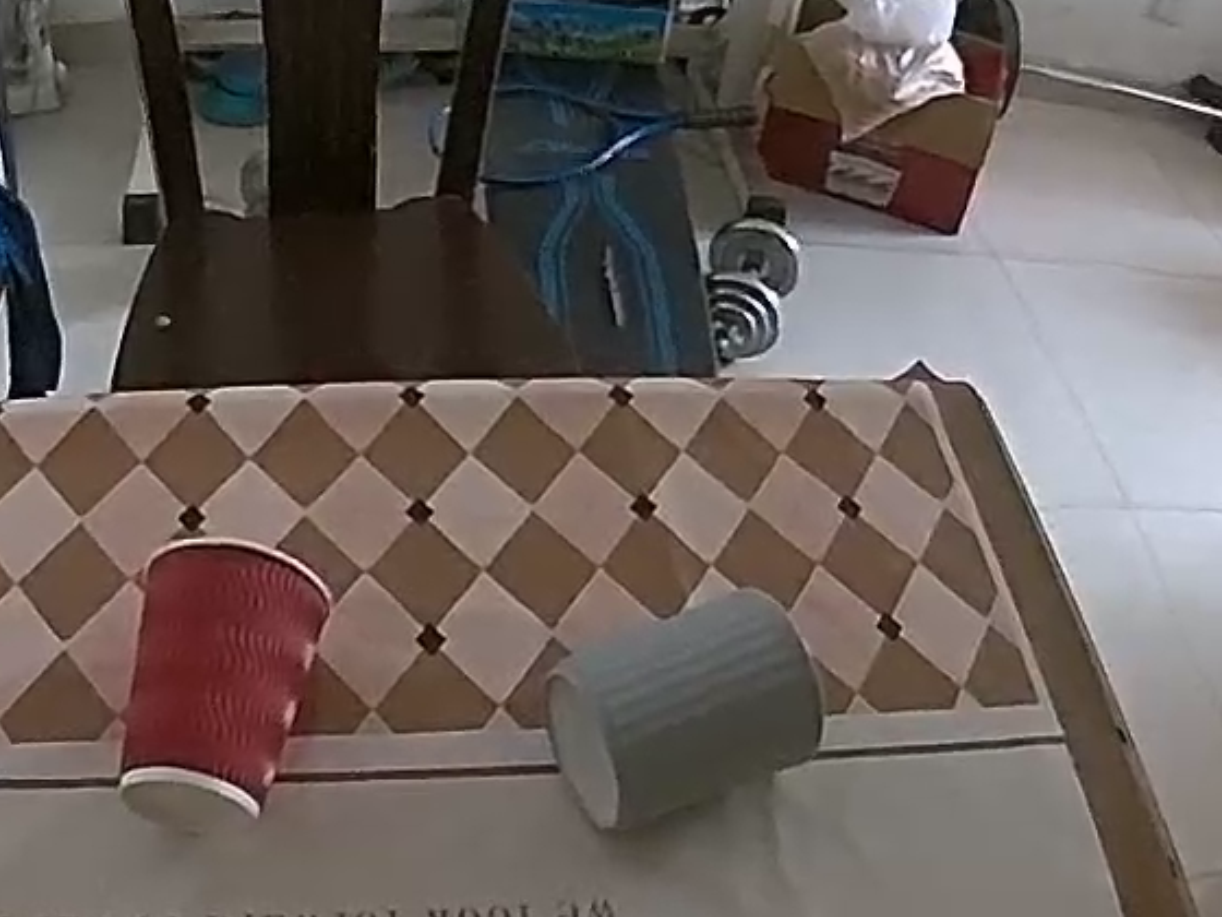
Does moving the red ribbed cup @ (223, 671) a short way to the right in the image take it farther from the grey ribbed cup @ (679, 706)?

no

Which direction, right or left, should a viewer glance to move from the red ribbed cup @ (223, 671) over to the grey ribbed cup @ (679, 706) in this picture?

right

